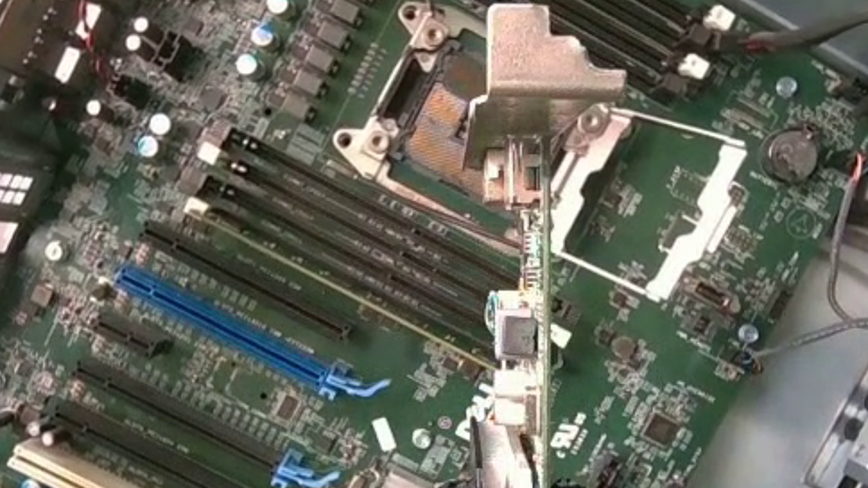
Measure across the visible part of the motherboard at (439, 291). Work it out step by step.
True span ≈ 28.7 cm
Edges: (79, 115), (717, 428)
Apparent span = √((717 − 79)² + (428 − 115)²) = 711 px
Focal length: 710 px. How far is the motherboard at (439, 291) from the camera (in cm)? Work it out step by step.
Distance from the camera = focal length × true span / apparent span = 710 × 28.7 / 711 = 28.7 cm
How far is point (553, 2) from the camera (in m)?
0.277
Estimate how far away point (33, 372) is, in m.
0.284
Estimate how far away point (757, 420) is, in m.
0.313
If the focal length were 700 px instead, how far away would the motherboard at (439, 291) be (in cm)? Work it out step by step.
Distance from the camera = focal length × true span / apparent span = 700 × 28.7 / 711 = 28.3 cm
